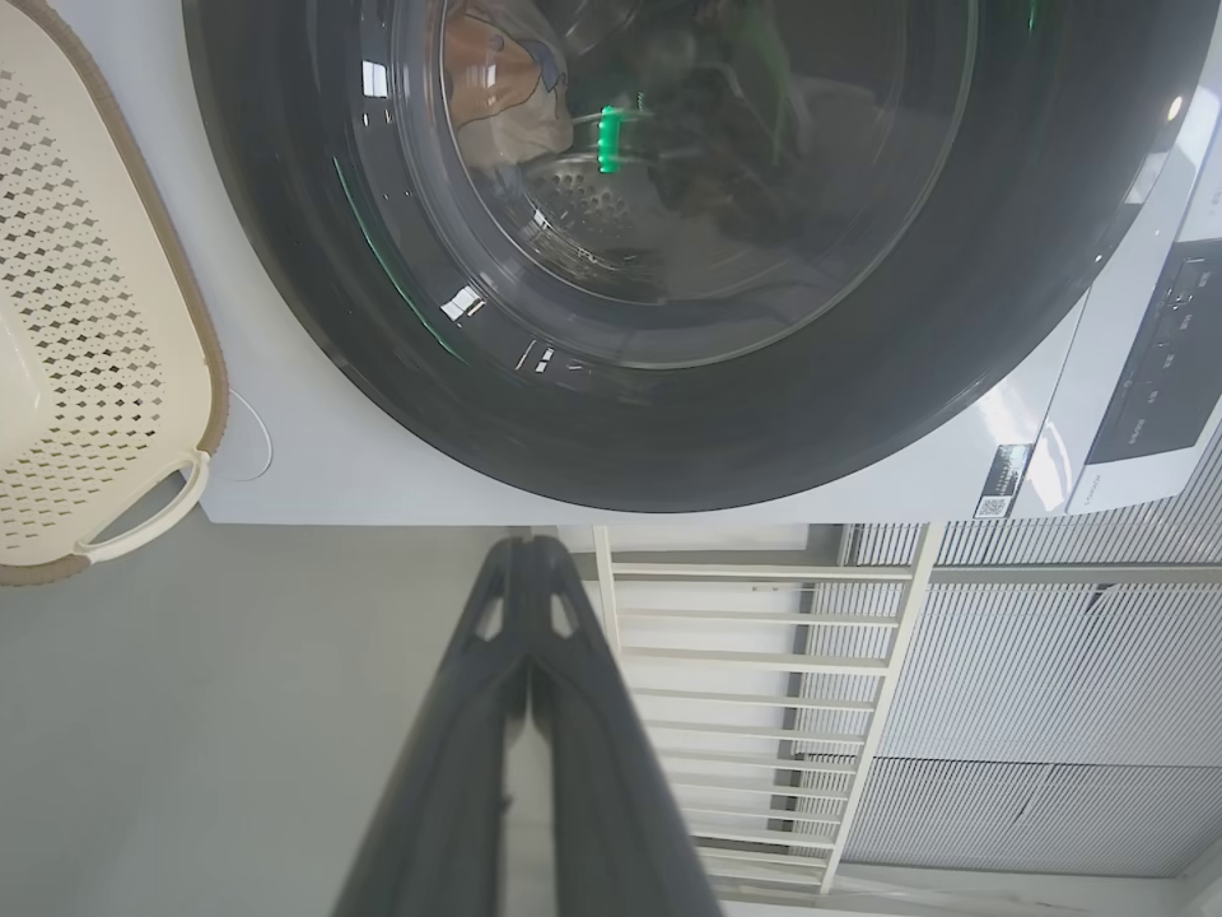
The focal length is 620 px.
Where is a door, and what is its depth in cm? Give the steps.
Position in the image: (304, 254)
Opposite edges: (259, 256), (1106, 256)
Size in pixels = 1106 - 259 = 847 px
Physical size ≈ 43.6 cm
Depth = focal length × physical size / size in pixels = 620 × 43.6 / 847 = 31.9 cm
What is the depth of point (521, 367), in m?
0.38
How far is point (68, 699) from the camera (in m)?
0.44
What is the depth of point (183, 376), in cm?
43.2
